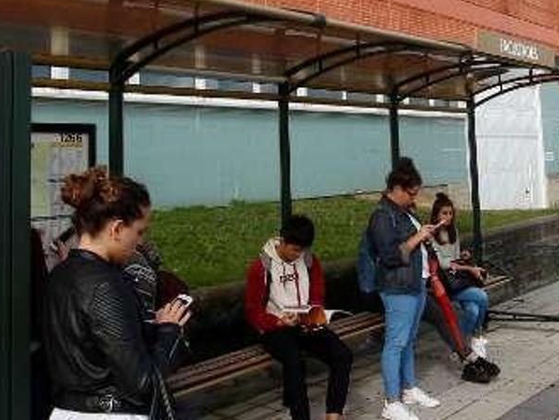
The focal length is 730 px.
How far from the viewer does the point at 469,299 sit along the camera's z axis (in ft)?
20.6

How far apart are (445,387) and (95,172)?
390 centimetres

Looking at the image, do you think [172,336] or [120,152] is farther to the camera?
[120,152]

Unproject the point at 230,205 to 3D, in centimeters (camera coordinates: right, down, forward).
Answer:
(-73, -7, 1144)

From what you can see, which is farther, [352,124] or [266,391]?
[352,124]

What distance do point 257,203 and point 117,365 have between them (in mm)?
9199

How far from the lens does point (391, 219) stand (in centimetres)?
524

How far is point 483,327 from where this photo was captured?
674 cm

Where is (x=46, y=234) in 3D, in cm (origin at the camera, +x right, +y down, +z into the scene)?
(-153, 16, 503)

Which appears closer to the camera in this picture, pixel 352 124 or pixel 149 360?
pixel 149 360

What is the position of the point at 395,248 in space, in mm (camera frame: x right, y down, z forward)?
(832, 278, 5164)

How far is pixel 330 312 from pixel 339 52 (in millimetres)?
2239

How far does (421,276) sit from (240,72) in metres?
2.37

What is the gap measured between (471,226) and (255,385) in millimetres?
5892

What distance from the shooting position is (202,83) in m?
12.1

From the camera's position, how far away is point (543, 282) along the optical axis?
10.8m

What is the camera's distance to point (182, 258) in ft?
24.8

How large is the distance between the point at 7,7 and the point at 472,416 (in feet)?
13.2

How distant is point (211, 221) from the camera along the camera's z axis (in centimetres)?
955

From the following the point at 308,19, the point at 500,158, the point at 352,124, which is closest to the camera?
the point at 308,19

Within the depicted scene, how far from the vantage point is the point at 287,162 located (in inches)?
246

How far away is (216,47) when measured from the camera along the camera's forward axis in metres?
5.54

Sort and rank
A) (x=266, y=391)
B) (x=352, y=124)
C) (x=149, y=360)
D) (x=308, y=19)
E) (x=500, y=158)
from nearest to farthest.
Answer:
(x=149, y=360) → (x=308, y=19) → (x=266, y=391) → (x=352, y=124) → (x=500, y=158)
